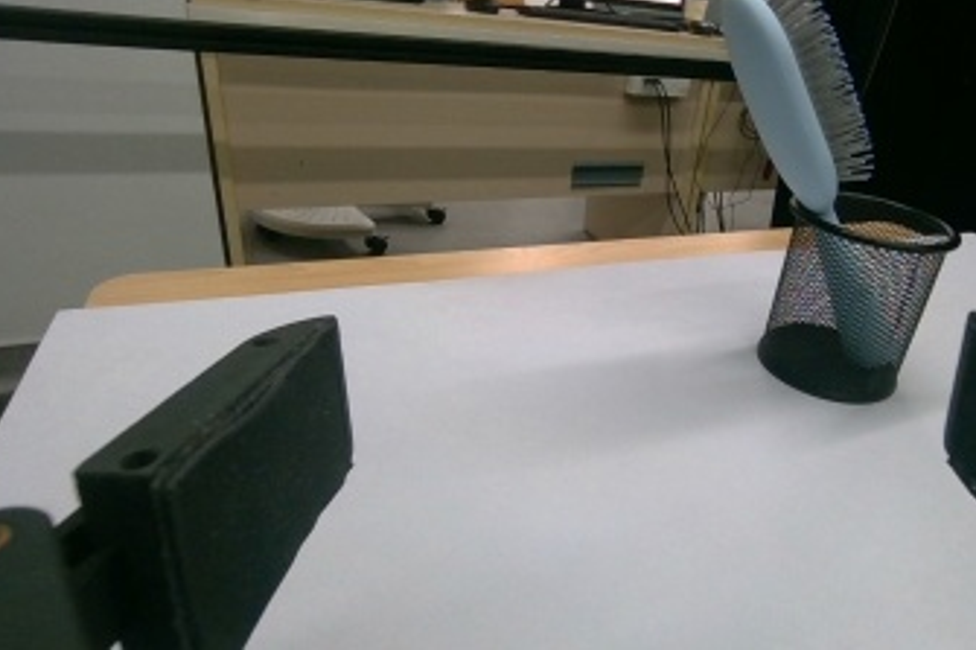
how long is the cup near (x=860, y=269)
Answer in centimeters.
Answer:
About 12.6 cm
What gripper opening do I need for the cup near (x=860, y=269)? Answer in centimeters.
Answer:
About 7.4 cm
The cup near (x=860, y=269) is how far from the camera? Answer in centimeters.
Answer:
About 32.2 cm
